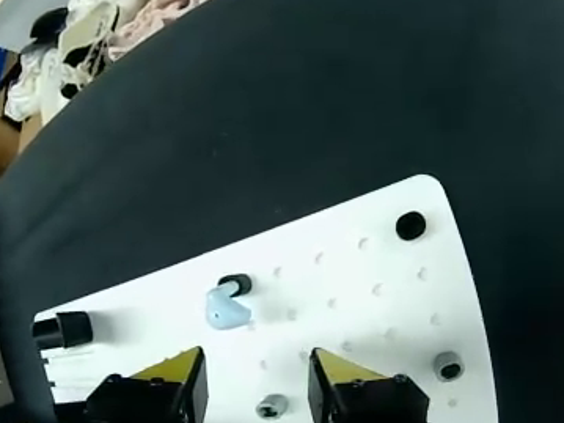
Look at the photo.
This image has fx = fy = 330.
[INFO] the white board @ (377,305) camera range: 13 cm
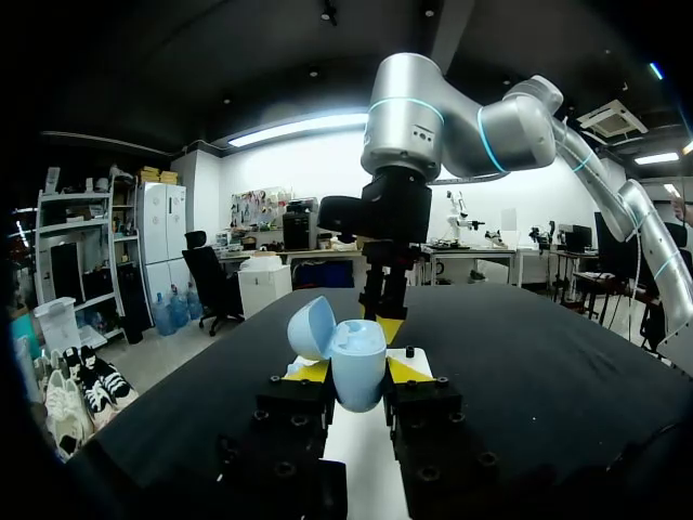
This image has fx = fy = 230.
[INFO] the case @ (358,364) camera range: 10 cm
